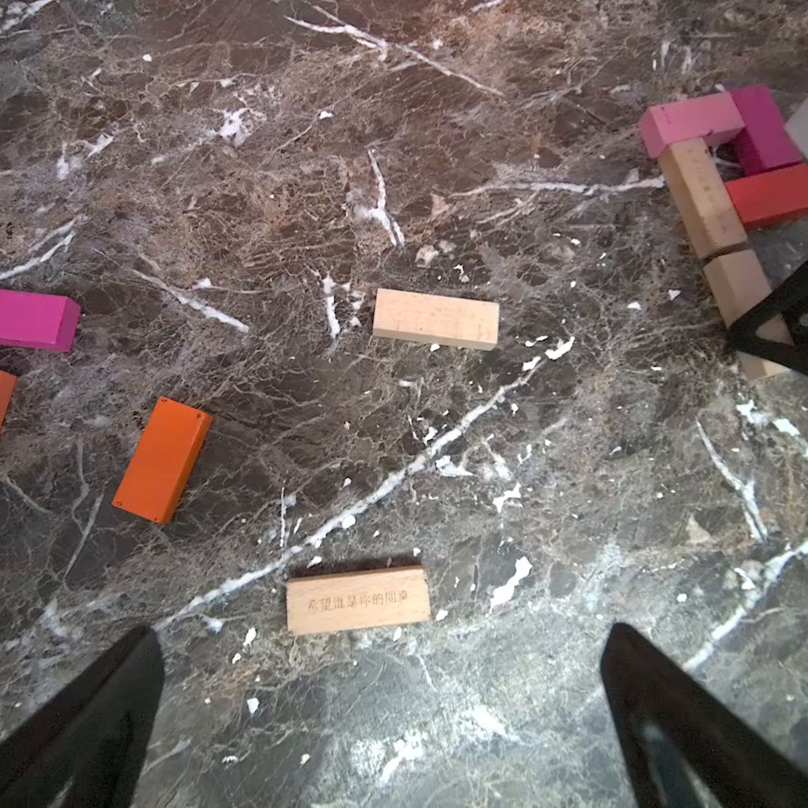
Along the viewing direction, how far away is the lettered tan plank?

23.8cm

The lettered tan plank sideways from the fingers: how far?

1.1cm left

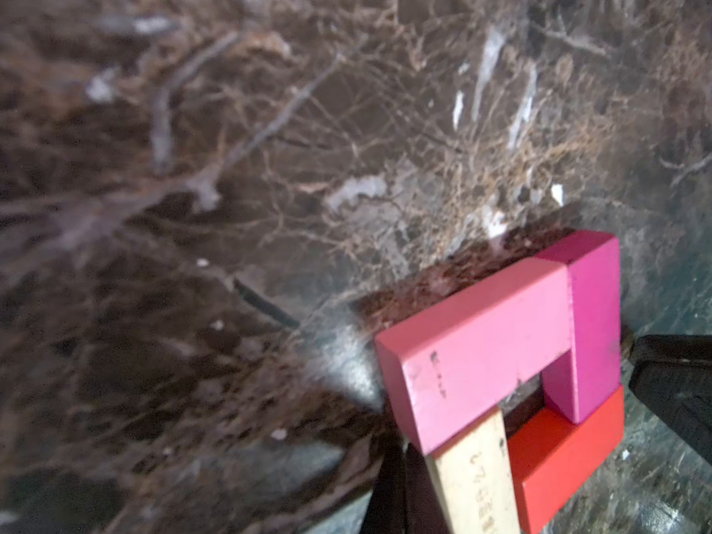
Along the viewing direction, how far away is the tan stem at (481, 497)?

9.8cm

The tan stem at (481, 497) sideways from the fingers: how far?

2.5cm right

